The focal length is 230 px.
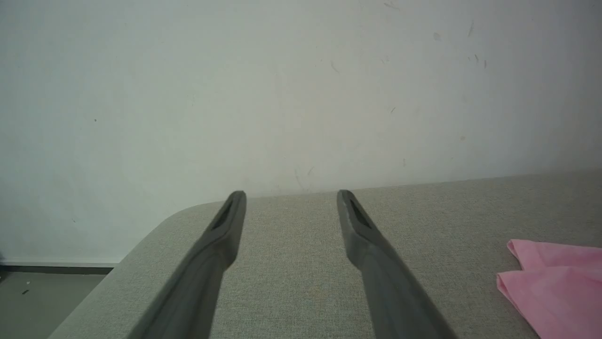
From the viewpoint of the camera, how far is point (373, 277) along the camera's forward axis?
0.067m

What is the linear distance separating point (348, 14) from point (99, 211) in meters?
0.964

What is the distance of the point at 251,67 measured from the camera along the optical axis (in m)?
0.507

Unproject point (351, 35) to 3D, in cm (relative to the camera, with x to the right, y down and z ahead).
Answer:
(10.4, -25.6, 45.5)

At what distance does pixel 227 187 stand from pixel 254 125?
0.678 feet

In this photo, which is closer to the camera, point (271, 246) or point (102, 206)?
point (271, 246)

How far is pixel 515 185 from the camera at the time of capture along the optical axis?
370mm

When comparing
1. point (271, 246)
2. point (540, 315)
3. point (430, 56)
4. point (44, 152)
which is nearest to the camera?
point (540, 315)

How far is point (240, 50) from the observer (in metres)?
0.495

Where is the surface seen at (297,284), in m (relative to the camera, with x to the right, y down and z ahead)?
(-0.001, 0.133, 0.256)

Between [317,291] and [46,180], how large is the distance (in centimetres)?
101.7

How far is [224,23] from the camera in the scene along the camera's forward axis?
0.476 m

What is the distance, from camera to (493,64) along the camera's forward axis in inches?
17.38

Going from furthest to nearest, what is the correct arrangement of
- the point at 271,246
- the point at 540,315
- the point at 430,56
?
the point at 430,56, the point at 271,246, the point at 540,315

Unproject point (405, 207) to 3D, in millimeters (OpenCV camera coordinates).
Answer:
(165, 67, 357)

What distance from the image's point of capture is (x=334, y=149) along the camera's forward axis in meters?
0.567

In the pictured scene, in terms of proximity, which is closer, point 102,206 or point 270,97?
point 270,97

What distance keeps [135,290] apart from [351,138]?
1.577ft

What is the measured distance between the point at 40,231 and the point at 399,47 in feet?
4.659

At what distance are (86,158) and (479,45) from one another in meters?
1.046

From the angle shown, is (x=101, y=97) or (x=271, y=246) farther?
(x=101, y=97)

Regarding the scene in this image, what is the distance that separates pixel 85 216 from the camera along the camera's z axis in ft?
2.625

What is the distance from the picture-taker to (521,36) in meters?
0.413
